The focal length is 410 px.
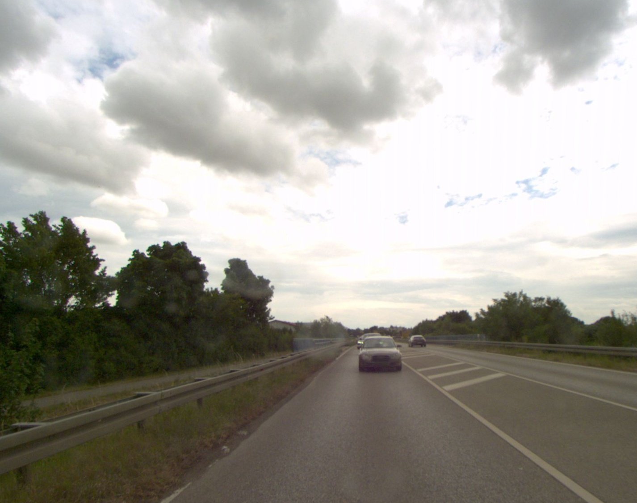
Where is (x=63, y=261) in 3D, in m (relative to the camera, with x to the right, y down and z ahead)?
(-11.76, 0.67, 20.64)

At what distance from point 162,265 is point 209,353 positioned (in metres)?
5.52

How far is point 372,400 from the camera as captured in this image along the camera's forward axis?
939 cm

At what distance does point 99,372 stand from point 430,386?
599 inches

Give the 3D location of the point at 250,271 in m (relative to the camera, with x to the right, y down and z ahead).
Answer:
(-5.08, 1.71, 32.47)

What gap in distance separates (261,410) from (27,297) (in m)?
15.2

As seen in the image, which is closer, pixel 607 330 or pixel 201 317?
pixel 607 330

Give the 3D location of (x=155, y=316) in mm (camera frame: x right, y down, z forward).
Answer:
(-9774, 4037, 25510)

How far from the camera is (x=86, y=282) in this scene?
20.8m

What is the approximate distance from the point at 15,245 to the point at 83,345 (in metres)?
6.10

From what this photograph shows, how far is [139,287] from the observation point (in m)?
22.2

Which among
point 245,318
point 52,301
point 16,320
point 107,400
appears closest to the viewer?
point 107,400

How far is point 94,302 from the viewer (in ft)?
69.0

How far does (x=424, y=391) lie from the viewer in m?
10.4

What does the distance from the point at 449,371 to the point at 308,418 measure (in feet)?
32.0

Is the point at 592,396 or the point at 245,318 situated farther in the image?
the point at 245,318

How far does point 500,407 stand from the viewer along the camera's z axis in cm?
779

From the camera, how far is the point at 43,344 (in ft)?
57.2

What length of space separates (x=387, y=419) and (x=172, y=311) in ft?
59.0

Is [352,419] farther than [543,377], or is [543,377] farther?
[543,377]

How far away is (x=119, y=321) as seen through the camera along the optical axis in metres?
22.2

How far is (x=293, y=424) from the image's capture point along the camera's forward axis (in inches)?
282

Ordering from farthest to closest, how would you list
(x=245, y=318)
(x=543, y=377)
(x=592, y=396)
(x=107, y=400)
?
1. (x=245, y=318)
2. (x=107, y=400)
3. (x=543, y=377)
4. (x=592, y=396)
